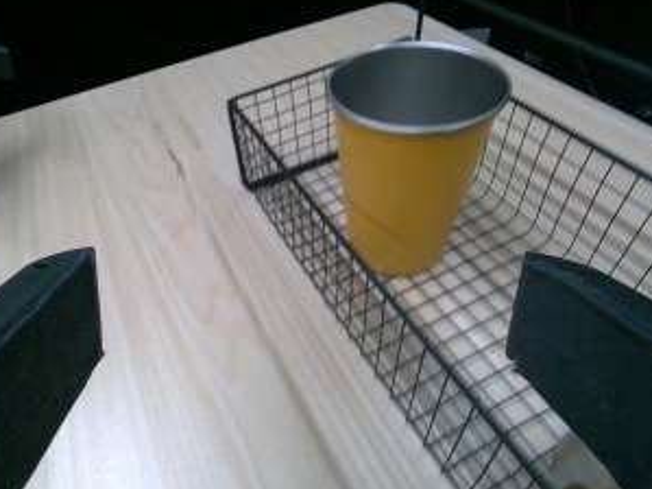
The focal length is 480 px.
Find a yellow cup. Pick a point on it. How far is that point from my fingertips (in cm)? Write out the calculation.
Where the fingertips would meet: at (294, 261), depth: about 11.2 cm
Yellow cup: at (417, 173), depth: about 21.9 cm
Ahead = object depth - fingertip depth = 21.9 - 11.2 = 10.7 cm
Right of the fingertips: about 6.5 cm
Down from the fingertips: about -3.4 cm
Total distance = sqrt(ahead^2 + right^2 + down^2) = sqrt(10.7^2 + 6.5^2 + (-3.4)^2) = 13.0 cm
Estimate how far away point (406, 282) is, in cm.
28.7
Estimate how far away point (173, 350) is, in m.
0.272
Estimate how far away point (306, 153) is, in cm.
38.9
